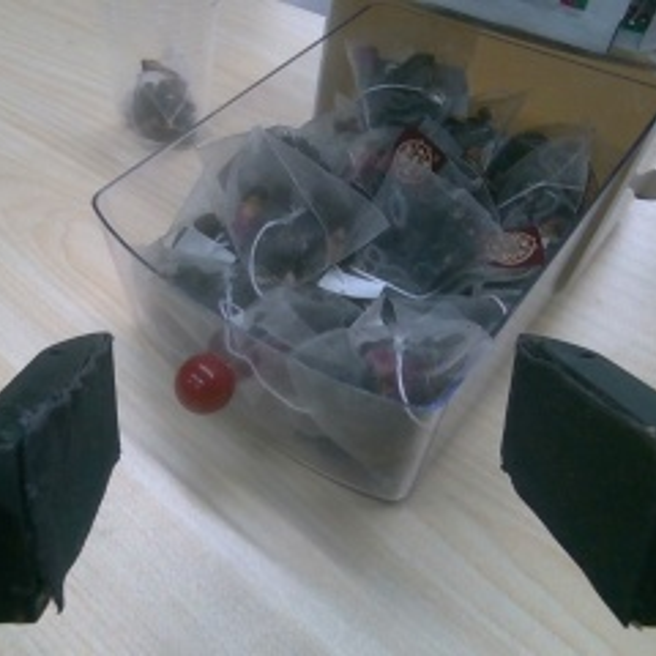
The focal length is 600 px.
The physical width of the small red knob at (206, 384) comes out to 0.7 in.
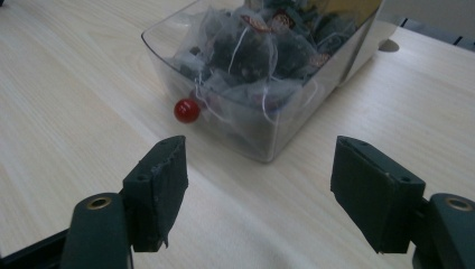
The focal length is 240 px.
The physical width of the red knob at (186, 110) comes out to 0.7 in.
